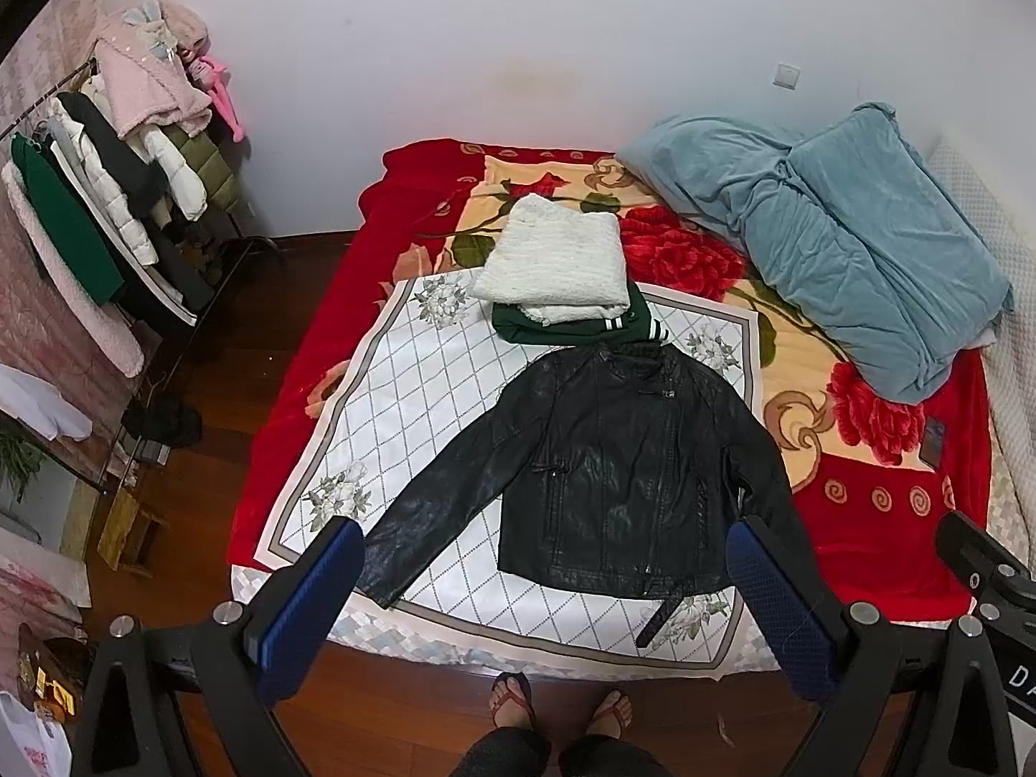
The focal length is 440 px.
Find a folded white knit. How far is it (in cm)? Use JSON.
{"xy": [554, 257], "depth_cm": 102.4}
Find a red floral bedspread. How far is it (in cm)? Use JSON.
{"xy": [891, 519], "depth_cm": 79.7}
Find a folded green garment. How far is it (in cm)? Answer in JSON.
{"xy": [576, 327], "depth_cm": 105.6}
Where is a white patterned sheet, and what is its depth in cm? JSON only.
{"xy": [425, 392], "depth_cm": 103.0}
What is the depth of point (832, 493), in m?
0.850
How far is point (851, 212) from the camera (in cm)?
100.5
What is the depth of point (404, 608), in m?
0.741
